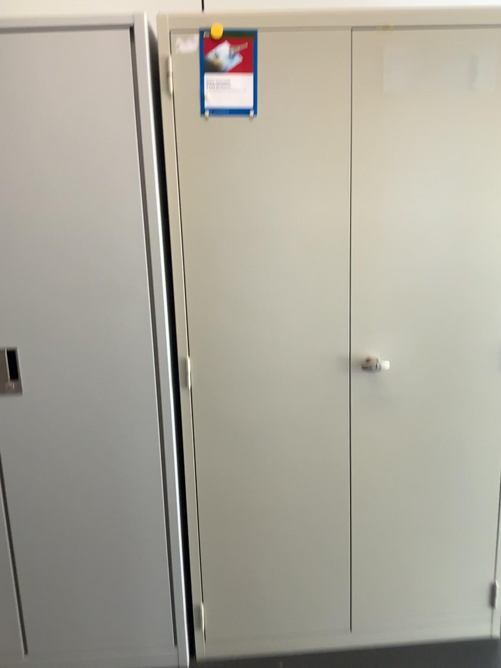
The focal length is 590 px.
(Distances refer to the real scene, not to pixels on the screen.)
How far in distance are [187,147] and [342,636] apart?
5.20 feet

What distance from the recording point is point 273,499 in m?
1.79

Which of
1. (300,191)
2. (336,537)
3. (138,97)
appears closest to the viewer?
(138,97)

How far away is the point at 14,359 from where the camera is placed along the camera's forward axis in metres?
1.63

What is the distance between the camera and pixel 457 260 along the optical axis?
5.47 ft

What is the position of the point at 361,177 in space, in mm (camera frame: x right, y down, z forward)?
(303, -428, 1599)

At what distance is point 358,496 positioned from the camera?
5.91ft

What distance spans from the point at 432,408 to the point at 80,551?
1.14 metres

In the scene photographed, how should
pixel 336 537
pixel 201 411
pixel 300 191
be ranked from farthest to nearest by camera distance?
pixel 336 537, pixel 201 411, pixel 300 191

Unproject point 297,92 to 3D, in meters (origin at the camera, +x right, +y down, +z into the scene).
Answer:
(0.13, -0.64, 1.54)

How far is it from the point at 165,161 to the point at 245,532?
1.12 metres

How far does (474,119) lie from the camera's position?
1.59 metres

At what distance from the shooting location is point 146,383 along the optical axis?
5.43ft

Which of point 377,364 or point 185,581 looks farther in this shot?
point 185,581

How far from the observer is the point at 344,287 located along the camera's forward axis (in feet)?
5.46

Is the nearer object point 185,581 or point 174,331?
point 174,331

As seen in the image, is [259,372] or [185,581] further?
[185,581]

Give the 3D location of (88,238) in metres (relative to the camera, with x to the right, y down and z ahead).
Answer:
(-0.43, -0.26, 1.57)

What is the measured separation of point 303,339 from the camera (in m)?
1.69

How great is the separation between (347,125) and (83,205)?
734 millimetres

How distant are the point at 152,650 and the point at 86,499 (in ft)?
1.78

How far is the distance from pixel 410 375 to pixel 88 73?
120cm

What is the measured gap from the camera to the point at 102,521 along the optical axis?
1742 millimetres
